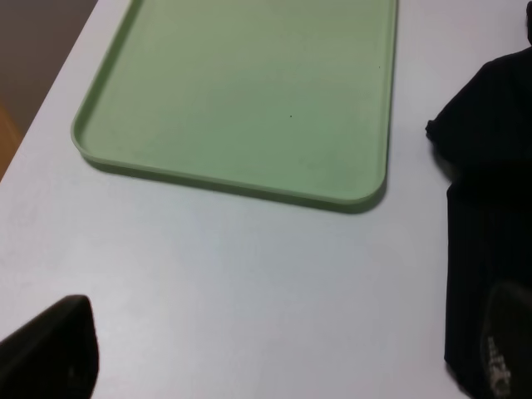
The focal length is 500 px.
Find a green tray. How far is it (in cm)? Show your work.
Pixel: (258, 96)
Edges: (92, 84), (389, 103)
Span in pixels = sqrt((389 - 92)^2 + (103 - 84)^2) = 298 px
Actual span ≈ 27.0 cm
Distance = focal length * actual span / span in pixels = 500 * 27.0 / 298 = 45.3 cm
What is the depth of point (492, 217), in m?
0.38
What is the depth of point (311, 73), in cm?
48.4
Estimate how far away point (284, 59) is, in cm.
49.2
